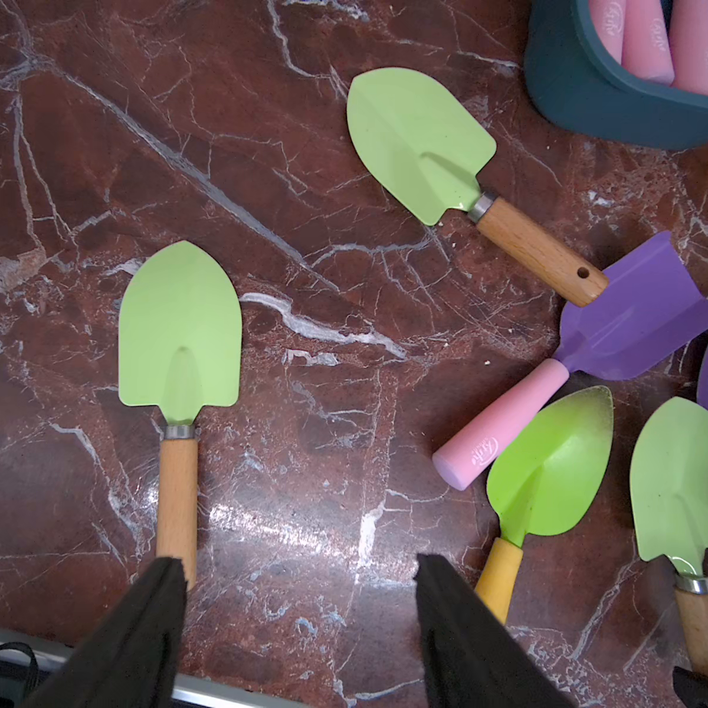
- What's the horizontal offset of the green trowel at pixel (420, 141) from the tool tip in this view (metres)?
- Right: 0.079 metres.
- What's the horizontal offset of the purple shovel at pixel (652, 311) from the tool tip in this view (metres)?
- Right: 0.235 metres.
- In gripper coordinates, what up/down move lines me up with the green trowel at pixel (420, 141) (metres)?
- Up: 0.086 metres.
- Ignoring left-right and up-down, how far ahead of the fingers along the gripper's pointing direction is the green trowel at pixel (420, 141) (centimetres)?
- 22.3 centimetres.
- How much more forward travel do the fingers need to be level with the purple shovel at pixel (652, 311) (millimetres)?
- 183 millimetres.
